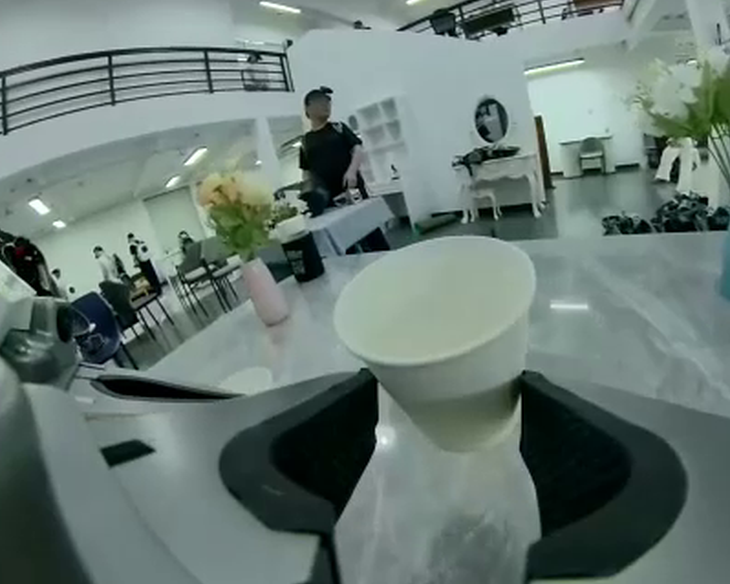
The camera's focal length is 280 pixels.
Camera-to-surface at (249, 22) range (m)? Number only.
3.60
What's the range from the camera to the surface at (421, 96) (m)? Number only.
3.02
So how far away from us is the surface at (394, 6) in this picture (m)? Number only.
3.85
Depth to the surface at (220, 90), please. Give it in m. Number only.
3.57
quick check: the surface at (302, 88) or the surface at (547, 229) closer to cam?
surface at (547, 229)
